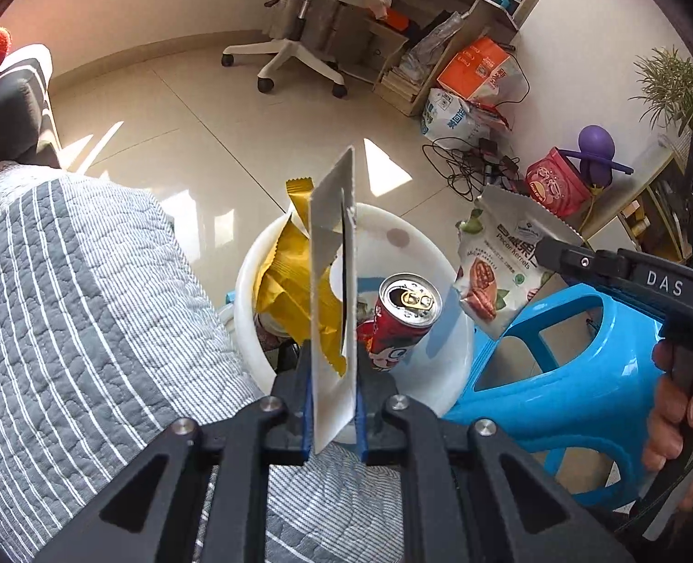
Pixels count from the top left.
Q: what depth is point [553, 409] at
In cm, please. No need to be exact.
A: 23 cm
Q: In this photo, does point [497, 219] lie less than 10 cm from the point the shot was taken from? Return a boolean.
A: false
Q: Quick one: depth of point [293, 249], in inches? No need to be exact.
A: 7 in
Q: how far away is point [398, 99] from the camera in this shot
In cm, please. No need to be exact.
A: 110 cm
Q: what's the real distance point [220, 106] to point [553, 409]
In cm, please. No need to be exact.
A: 107 cm
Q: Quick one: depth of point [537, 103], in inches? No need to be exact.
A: 33 in
